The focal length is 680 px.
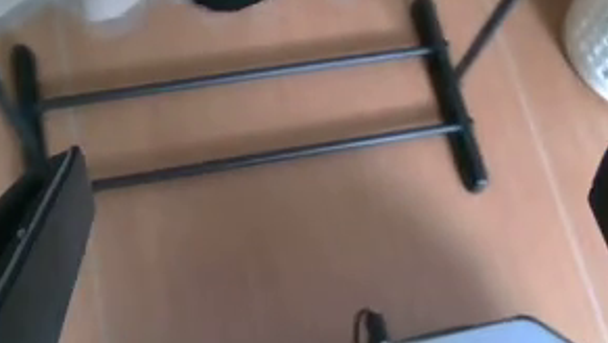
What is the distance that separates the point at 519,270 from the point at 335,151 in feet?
1.30

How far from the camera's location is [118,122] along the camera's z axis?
1.23 m

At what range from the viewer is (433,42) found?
1346 millimetres

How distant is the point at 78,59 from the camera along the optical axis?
126.3 centimetres

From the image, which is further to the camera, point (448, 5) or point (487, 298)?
point (448, 5)

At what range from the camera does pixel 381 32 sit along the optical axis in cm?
137.1

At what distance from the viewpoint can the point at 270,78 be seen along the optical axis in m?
1.30

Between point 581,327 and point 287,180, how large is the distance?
589 mm

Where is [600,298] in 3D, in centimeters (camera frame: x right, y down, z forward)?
(53.8, 23.1, 123.8)

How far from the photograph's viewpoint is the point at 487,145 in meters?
1.31

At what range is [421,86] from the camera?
4.392ft

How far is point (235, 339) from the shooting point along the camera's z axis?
3.695 feet

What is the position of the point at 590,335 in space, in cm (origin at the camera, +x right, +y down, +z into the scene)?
(50.9, 29.3, 120.9)

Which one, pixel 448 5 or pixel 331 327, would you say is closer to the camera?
pixel 331 327

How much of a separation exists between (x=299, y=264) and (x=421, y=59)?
18.98 inches

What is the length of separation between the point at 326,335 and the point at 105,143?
0.52 meters

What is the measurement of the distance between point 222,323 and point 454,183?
1.635 feet

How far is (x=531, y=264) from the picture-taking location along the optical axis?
1243 mm

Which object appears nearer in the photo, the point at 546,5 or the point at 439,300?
the point at 439,300

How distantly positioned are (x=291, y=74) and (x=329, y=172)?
0.680 feet

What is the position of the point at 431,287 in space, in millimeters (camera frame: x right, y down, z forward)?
(223, 205, 1203)
